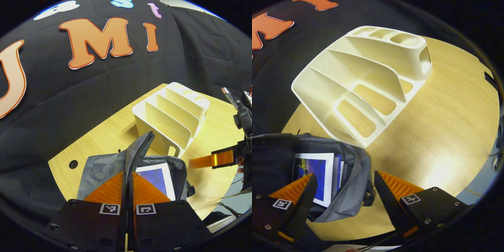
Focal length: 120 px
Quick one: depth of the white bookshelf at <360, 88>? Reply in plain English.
Approximately 36.5cm.
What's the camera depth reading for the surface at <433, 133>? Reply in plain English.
It's roughly 25.2cm from the lens.
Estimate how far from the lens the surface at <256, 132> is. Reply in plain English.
34.6cm.
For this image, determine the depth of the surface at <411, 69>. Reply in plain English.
Looks like 25.3cm.
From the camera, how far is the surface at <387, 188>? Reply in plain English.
It's roughly 10.2cm from the lens.
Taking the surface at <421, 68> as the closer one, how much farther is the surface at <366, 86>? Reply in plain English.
Looks like 11.8cm.
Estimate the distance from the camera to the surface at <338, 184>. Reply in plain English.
Close to 24.6cm.
